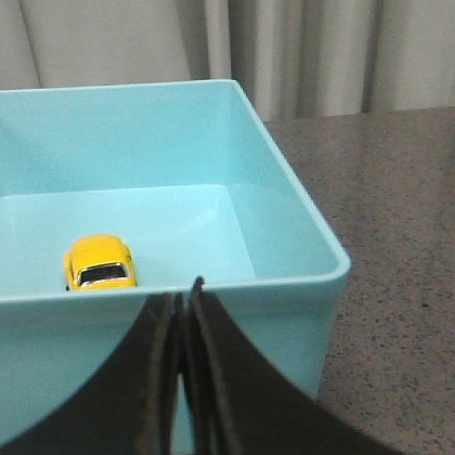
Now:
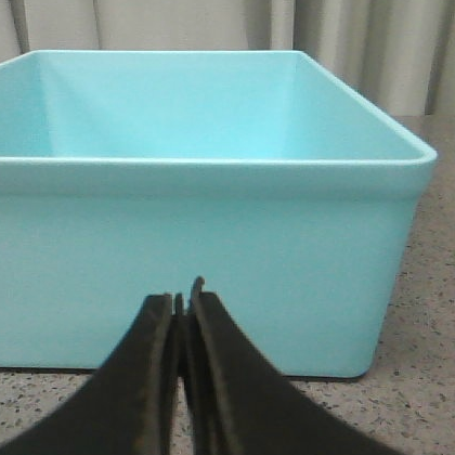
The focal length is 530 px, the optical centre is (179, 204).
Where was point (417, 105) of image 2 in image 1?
[354, 101]
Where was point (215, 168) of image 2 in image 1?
[147, 298]
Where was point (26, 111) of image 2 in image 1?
out of view
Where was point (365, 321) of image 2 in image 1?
hidden
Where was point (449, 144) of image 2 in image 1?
[383, 150]
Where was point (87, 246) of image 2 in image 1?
[30, 370]
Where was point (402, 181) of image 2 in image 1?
[321, 296]
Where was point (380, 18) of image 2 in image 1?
[314, 20]
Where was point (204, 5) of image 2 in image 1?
[139, 19]
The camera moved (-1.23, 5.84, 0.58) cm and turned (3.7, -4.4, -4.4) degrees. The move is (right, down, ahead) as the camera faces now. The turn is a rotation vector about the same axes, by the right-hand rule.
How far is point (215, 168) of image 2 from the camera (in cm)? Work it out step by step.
In image 1: (147, 298)
Lens distortion: small
Without the rotation = (147, 298) rotated by (-3.7, 4.4, 4.4) degrees = (179, 332)
Disparity in y = 332 - 168 = 164 px
Pixels from centre = 332 - 204 = 128 px
Depth = (focal length * move down - pixels from centre * move ahead) / disparity = (530 * 5.84 - 128 * 0.58) / 164 = (3095.2 - 74.24) / 164 = 3020.96 / 164 = 18.4 cm
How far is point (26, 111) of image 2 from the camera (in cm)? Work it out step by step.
In image 1: out of view, so can't triangulate
Depth by eye: about 44.1 cm
